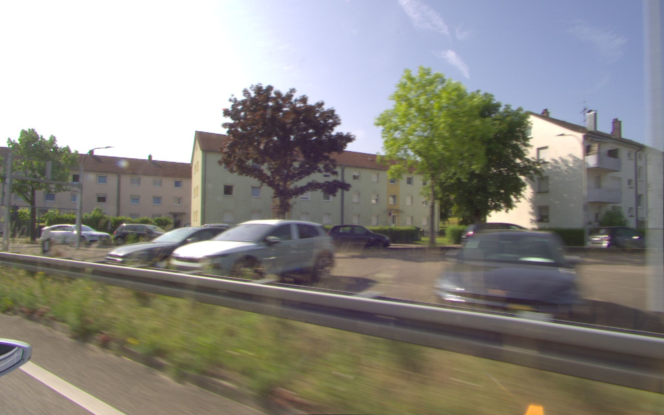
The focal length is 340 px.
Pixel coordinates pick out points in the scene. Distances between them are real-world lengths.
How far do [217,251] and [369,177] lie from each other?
37.6 metres

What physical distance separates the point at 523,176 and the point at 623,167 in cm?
1249

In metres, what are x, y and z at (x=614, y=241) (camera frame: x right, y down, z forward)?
(15.01, 1.44, 18.11)

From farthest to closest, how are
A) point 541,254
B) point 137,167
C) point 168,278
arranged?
point 137,167 > point 541,254 > point 168,278

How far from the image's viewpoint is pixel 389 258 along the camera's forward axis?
1484 centimetres

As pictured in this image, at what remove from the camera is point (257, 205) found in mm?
36354

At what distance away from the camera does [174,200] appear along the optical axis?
52.7 meters

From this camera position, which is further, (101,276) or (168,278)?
(101,276)

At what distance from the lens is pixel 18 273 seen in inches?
253

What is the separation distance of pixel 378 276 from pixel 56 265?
7.45 meters

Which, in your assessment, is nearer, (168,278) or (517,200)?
(168,278)

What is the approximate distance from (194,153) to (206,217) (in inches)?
420

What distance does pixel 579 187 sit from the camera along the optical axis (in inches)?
1162

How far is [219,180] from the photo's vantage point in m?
34.5

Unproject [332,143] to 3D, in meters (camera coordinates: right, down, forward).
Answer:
(0.03, -3.98, 19.87)

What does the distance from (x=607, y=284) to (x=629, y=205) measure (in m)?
32.4

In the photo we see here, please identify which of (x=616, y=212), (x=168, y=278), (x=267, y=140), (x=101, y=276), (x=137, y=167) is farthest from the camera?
(x=137, y=167)

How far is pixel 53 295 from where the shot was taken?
17.5 ft

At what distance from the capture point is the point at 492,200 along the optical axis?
2768 cm

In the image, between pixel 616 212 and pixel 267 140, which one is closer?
pixel 267 140

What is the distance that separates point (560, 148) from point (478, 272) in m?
33.1

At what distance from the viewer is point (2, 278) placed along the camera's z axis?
263 inches

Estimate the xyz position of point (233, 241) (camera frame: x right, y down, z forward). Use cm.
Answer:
(-221, 59, 756)
